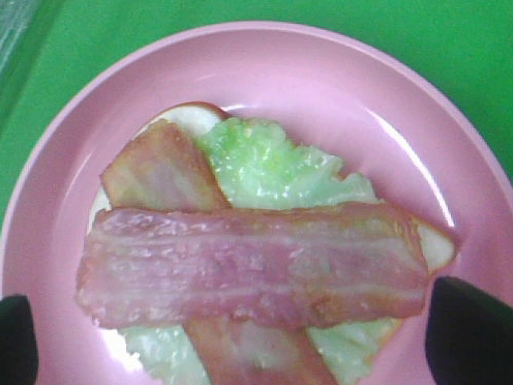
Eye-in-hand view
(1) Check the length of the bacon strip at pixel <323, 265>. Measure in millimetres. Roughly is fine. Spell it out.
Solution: one hundred thirty-three millimetres
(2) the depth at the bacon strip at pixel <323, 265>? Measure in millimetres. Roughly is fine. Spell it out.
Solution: one hundred ninety-one millimetres
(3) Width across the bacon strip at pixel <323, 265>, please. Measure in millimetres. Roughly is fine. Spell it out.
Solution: forty-two millimetres
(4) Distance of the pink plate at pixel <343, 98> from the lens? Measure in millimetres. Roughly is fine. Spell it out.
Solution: two hundred eight millimetres
